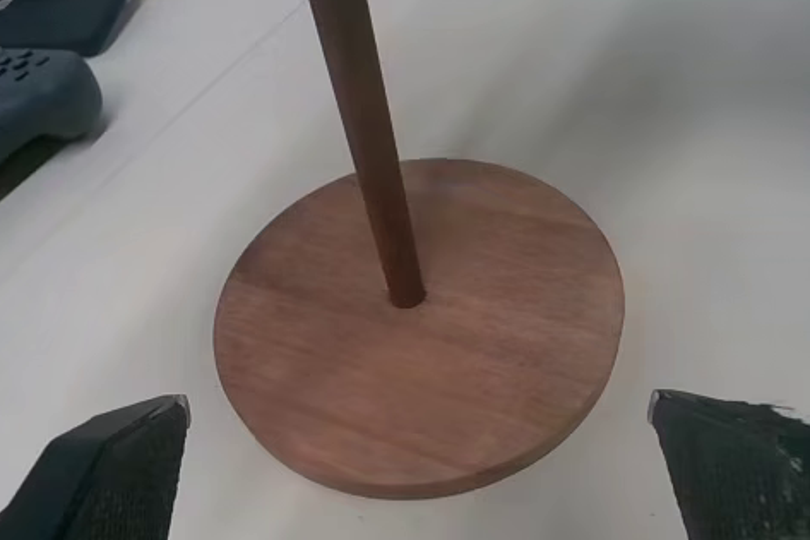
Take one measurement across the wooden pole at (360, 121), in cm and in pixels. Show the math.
Physical size ≈ 1.2 cm
Opposite edges: (342, 126), (389, 114)
Size in the image = √((389 - 342)² + (126 - 114)²) = 49 px
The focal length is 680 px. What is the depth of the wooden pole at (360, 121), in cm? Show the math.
Depth = focal length × physical size / size in the image = 680 × 1.2 / 49 = 16.7 cm
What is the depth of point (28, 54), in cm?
33.7
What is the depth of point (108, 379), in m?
0.25
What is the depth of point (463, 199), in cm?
24.9
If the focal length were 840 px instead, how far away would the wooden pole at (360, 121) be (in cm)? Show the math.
Depth = focal length × physical size / size in the image = 840 × 1.2 / 49 = 20.6 cm
